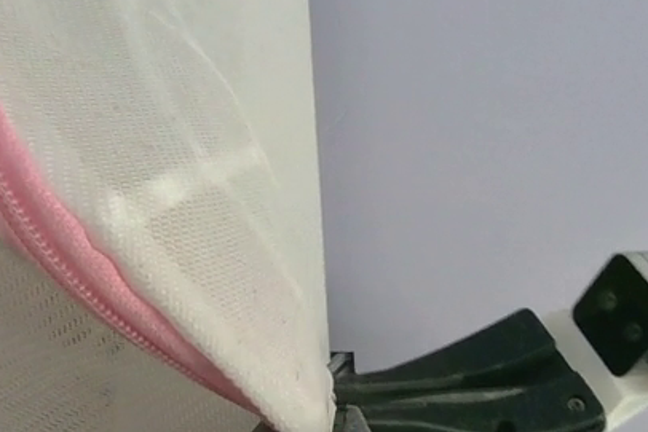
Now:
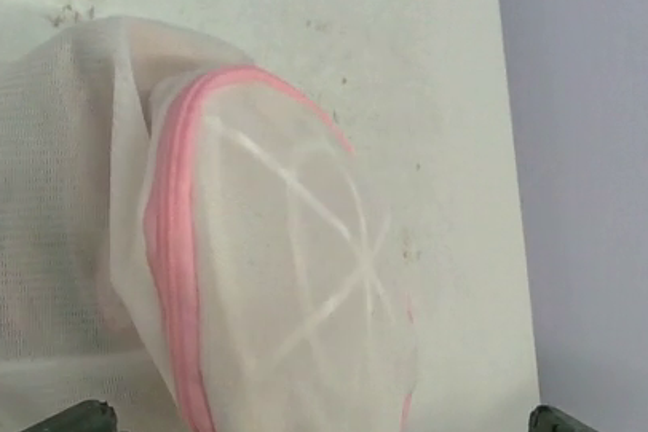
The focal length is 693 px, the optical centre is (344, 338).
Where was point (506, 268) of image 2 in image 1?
[301, 209]
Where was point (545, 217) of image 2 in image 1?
[340, 161]
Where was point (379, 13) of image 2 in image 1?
out of view
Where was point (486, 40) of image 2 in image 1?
out of view
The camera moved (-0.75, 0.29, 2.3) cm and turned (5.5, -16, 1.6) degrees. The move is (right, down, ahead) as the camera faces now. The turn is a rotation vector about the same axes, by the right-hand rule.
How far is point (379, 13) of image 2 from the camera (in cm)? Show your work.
Same point in image 1: out of view, so can't triangulate
Depth ≈ 49.8 cm
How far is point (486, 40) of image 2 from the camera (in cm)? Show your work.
Same point in image 1: out of view, so can't triangulate
Depth ≈ 65.9 cm
